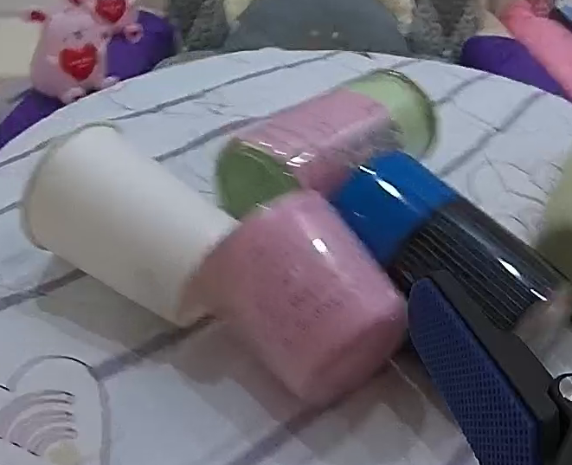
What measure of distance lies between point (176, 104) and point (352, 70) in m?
0.17

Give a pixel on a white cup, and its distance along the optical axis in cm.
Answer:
[124, 224], 20.6 cm

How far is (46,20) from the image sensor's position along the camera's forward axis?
2.045 feet

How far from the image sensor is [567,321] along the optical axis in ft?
0.83

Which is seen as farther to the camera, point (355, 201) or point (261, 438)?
point (355, 201)

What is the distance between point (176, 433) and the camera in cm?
19.4

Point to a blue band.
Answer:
(388, 202)

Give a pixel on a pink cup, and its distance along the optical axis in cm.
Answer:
[310,298], 18.6 cm

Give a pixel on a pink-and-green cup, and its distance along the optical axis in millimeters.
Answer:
(327,129), 264 millimeters

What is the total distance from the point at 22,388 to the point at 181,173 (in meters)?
0.17

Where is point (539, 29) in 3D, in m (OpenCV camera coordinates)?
(0.605, -0.425, 1.070)

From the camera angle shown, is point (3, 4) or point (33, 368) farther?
point (3, 4)

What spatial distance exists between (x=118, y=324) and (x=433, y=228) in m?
0.14

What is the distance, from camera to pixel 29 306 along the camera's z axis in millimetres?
230

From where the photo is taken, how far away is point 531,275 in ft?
0.64

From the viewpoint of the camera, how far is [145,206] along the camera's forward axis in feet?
0.69

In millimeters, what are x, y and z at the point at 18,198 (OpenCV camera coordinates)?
(-156, -16, 286)

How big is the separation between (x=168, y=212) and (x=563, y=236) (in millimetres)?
187

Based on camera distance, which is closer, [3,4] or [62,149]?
[62,149]

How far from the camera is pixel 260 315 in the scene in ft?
0.60

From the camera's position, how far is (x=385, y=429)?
0.21 m
